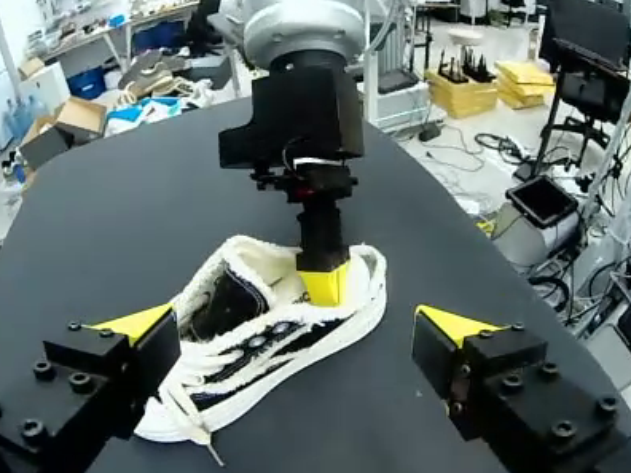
Q1. Give me the depth of pixel (372,226). No need to be exact.
A1. 38 cm

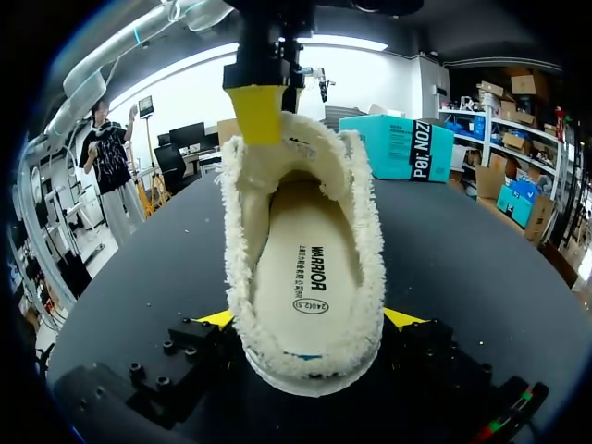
Q2. Give me the depth of pixel (432,244). No need to be exact.
A2. 18 cm

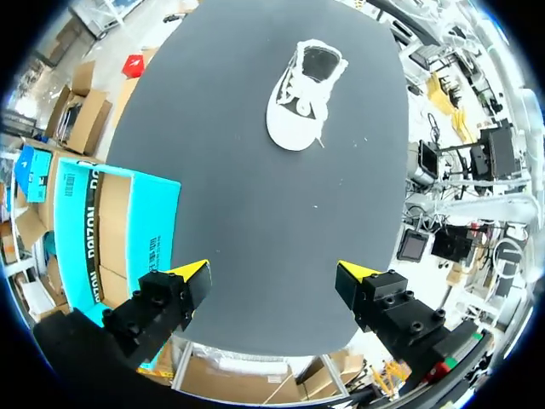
Q3. Give me the depth of pixel (233,279). No need to be exact.
A3. 31 cm

